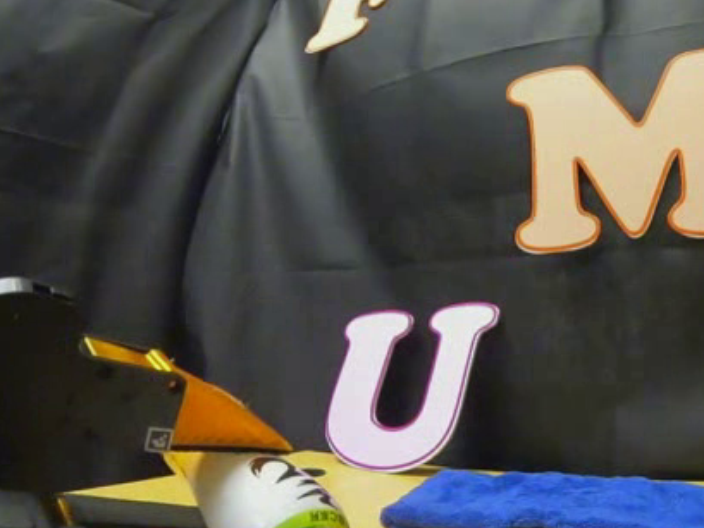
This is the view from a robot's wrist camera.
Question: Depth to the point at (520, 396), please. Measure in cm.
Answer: The point at (520, 396) sits about 78.2 cm away.

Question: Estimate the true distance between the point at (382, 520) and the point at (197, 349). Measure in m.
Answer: Close to 0.937 m.

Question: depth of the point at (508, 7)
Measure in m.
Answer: It's about 0.927 m away.

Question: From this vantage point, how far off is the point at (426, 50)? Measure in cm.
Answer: Its depth is about 104.8 cm.

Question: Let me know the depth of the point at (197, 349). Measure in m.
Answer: Its depth is about 1.341 m.

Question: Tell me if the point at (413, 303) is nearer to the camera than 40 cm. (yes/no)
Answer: No

